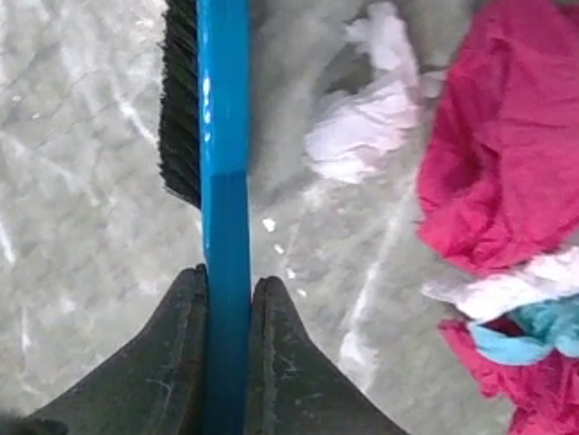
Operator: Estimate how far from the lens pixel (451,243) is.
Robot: Looks like 20.0 cm.
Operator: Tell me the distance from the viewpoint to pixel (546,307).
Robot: Estimated at 21.9 cm.
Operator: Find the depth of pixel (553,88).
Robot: Estimated at 17.9 cm.
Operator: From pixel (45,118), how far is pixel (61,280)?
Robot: Looks like 6.8 cm.
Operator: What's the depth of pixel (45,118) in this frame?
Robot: Somewhere near 24.5 cm.
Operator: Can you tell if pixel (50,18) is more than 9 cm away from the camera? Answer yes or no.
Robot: Yes.
